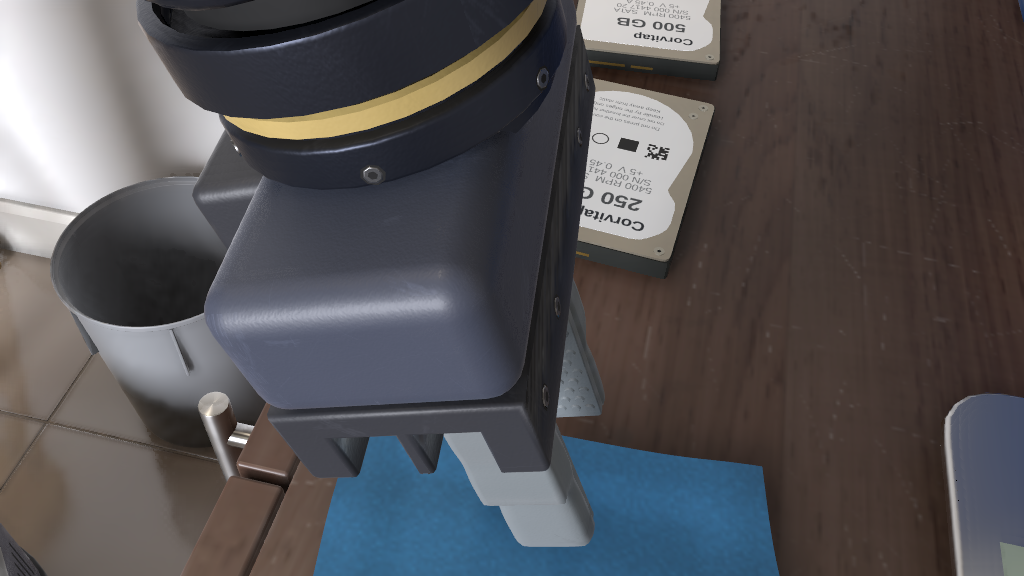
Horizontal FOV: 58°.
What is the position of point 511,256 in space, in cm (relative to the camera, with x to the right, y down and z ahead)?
(0.0, -0.5, 14.5)

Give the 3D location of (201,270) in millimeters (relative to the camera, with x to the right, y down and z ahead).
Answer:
(-413, -23, 1229)

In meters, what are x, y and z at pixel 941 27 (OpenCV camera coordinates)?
(0.216, -0.131, 0.465)

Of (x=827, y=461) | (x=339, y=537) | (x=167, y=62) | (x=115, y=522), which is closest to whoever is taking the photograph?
(x=167, y=62)

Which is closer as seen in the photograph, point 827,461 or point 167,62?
point 167,62

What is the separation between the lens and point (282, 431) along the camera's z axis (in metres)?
0.161

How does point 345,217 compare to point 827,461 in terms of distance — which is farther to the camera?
point 827,461

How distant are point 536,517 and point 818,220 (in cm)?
19.8

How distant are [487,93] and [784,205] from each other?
0.257 meters

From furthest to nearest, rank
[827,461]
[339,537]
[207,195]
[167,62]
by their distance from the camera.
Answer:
[827,461]
[339,537]
[207,195]
[167,62]

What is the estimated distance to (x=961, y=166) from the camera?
0.393 meters

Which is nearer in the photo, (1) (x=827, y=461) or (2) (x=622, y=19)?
(1) (x=827, y=461)

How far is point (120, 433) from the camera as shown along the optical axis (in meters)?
1.196

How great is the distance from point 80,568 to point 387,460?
955 millimetres

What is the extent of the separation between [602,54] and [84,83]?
91.0 centimetres

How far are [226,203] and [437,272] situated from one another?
0.066 metres

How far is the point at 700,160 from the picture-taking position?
0.379 meters

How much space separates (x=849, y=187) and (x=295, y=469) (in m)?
0.247

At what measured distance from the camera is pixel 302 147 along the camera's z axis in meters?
0.145

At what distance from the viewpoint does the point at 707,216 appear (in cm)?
36.8

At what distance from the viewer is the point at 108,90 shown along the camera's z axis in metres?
1.127

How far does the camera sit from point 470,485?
280mm

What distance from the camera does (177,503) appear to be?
1132mm
